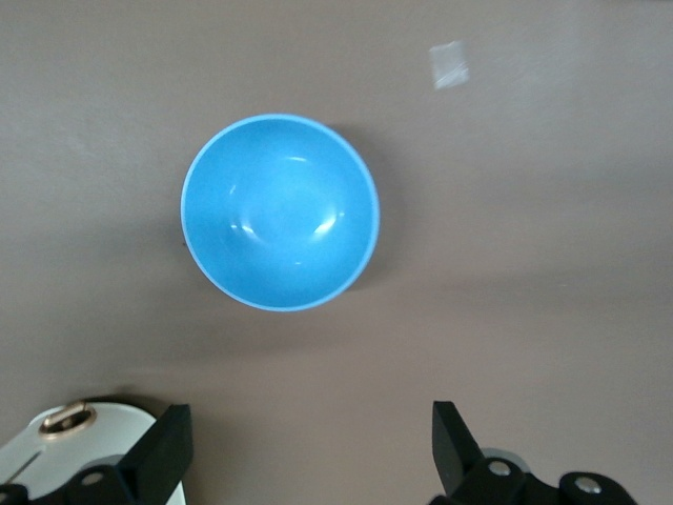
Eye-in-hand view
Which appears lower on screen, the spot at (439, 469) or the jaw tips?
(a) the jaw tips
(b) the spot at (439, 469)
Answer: b
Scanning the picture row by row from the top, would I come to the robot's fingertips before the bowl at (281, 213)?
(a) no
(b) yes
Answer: a
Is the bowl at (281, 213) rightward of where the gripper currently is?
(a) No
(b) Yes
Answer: a
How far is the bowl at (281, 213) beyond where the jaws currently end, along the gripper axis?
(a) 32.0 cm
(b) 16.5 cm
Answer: b
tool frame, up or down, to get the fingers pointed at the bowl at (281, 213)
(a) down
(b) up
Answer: b
